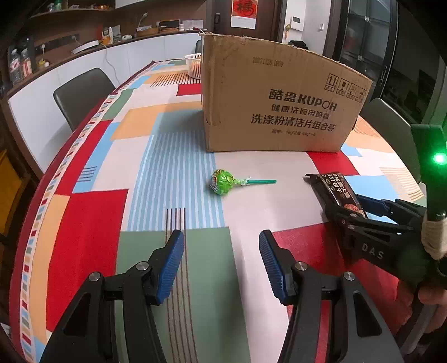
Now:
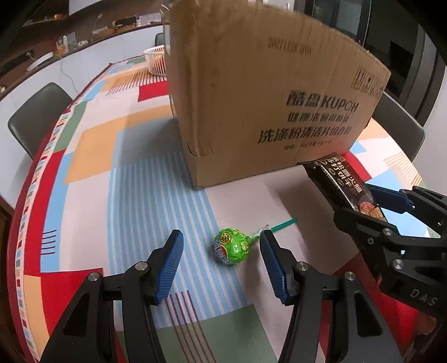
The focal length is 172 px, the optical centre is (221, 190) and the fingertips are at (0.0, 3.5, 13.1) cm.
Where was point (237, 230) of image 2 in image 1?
[227, 171]
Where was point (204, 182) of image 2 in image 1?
[213, 146]
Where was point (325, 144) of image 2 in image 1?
[310, 135]
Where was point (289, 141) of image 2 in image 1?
[275, 126]
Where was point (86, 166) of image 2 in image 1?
[130, 131]
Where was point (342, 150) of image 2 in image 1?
[331, 147]
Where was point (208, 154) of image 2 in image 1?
[217, 124]
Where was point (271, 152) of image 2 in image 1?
[263, 133]
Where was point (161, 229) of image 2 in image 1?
[178, 172]
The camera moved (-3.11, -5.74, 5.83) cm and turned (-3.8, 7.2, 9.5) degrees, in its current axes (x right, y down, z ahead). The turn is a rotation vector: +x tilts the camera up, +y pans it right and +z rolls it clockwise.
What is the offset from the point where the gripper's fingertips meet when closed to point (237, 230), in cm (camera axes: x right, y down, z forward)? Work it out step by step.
In image 1: (227, 171)
Lens distortion: small
Corrected for the turn = (227, 171) rotated by (3.8, -7.2, -9.5) degrees = (201, 160)
Disparity in y = 160 - 230 = -70 px
Pixels from centre = 160 - 190 = -30 px
Depth = (focal length · move down - pixels from centre · move ahead) / disparity = (172 · (-5.74) - (-30) · 5.83) / (-70) = (-987.28 - (-174.9)) / (-70) = -812.38 / (-70) = 11.6 cm
Right of the camera = (x - centre x) · depth / focal length = (237 - 221) · 11.6 / 172 = 1.1 cm
Down from the camera = (y - centre y) · depth / focal length = (230 - 190) · 11.6 / 172 = 2.7 cm
From the fingertips = (right, down, depth) - fingertips = (1.1, 2.7, 11.6) - (0.0, 3.5, 13.1) = (1.1, -0.8, -1.5) cm
Is that point where the fingertips would close? maybe
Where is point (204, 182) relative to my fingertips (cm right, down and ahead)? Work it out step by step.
In image 1: (213, 146)
Lens distortion: small
Corrected for the turn = (213, 146) rotated by (3.8, -7.2, -9.5) degrees = (182, 137)
Disparity in y = 137 - 182 = -45 px
Pixels from centre = 137 - 190 = -53 px
Depth = (focal length · move down - pixels from centre · move ahead) / disparity = (172 · (-5.74) - (-53) · 5.83) / (-45) = (-987.28 - (-308.99)) / (-45) = -678.29 / (-45) = 15.1 cm
Right of the camera = (x - centre x) · depth / focal length = (204 - 221) · 15.1 / 172 = -1.5 cm
Down from the camera = (y - centre y) · depth / focal length = (182 - 190) · 15.1 / 172 = -0.7 cm
From the fingertips = (right, down, depth) - fingertips = (-1.5, -0.7, 15.1) - (0.0, 3.5, 13.1) = (-1.5, -4.2, 2.0) cm
Is that point where the fingertips would close? no
